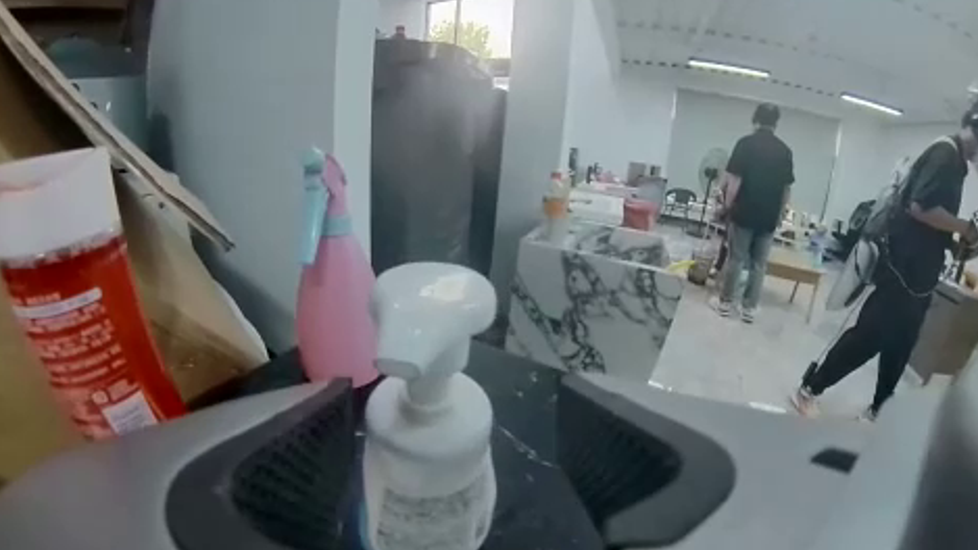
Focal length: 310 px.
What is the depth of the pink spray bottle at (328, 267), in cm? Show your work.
Physical size: about 5.7 cm
Endpoints: (301, 268), (370, 266)
Size in the image = sqrt((370 - 301)^2 + (268 - 266)^2) = 69 px
Depth = focal length * physical size / size in the image = 310 * 5.7 / 69 = 25.6 cm
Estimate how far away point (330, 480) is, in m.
0.07
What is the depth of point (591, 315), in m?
0.84
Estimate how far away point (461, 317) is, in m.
0.08
